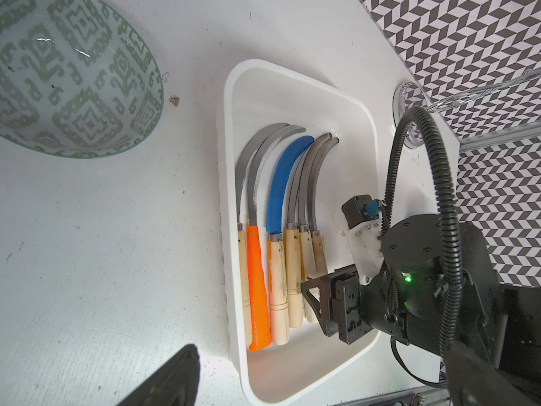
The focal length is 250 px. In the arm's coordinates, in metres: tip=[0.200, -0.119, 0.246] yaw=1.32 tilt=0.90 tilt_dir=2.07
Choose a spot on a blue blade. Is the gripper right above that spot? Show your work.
Blue blade: at (286, 179)
Spot straight below the gripper: (160, 273)
Error right in the image ≈ 0.158 m
Error up in the image ≈ 0.115 m
Image right, in the arm's axes = (cos(yaw), sin(yaw)) = (cos(1.32), sin(1.32)) = (0.248, 0.969)
Image up, in the arm's axes = (-sin(yaw), cos(yaw)) = (-0.969, 0.248)
Move = error right × image right + error up × image up = 0.158 × (0.248, 0.969) + 0.115 × (-0.969, 0.248) = (-0.072, 0.182) m
Goal = tip + move = (0.200, -0.119) + (-0.072, 0.182) = (0.128, 0.063) m
Length of the move = √((-0.072)² + 0.182²) = 0.196 m
Lined up (within 0.02 m)? 0.196 ≥ 0.02, so no
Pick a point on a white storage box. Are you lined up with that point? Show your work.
White storage box: at (279, 86)
Spot straight below the gripper: (160, 273)
Error right in the image ≈ 0.105 m
Error up in the image ≈ 0.207 m
Image right, in the arm's axes = (cos(yaw), sin(yaw)) = (cos(1.32), sin(1.32)) = (0.248, 0.969)
Image up, in the arm's axes = (-sin(yaw), cos(yaw)) = (-0.969, 0.248)
Move = error right × image right + error up × image up = 0.105 × (0.248, 0.969) + 0.207 × (-0.969, 0.248) = (-0.175, 0.153) m
Goal = tip + move = (0.200, -0.119) + (-0.175, 0.153) = (0.025, 0.034) m
Length of the move = √((-0.175)² + 0.153²) = 0.232 m
Lined up (within 0.02 m)? 0.232 ≥ 0.02, so no
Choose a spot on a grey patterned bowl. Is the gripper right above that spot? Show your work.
Grey patterned bowl: at (30, 68)
Spot straight below the gripper: (160, 273)
Error right in the image ≈ -0.101 m
Error up in the image ≈ 0.162 m
Image right, in the arm's axes = (cos(yaw), sin(yaw)) = (cos(1.32), sin(1.32)) = (0.248, 0.969)
Image up, in the arm's axes = (-sin(yaw), cos(yaw)) = (-0.969, 0.248)
Move = error right × image right + error up × image up = -0.101 × (0.248, 0.969) + 0.162 × (-0.969, 0.248) = (-0.182, -0.058) m
Goal = tip + move = (0.200, -0.119) + (-0.182, -0.058) = (0.018, -0.177) m
Length of the move = √((-0.182)² + (-0.058)²) = 0.191 m
Lined up (within 0.02 m)? 0.191 ≥ 0.02, so no
